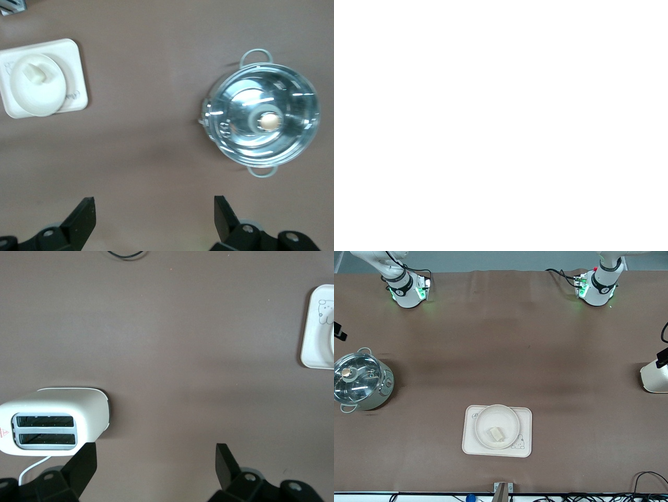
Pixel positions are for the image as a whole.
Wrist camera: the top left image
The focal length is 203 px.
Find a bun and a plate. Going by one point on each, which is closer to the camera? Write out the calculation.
Bun: pixel (35, 73), depth ≈ 61.3 cm
Plate: pixel (31, 96), depth ≈ 67.5 cm
Comparison: 61.3 < 67.5
Answer: bun
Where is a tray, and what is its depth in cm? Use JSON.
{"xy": [73, 58], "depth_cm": 63.1}
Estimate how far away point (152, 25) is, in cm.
58.6
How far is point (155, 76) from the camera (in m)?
0.612
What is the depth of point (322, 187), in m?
0.604
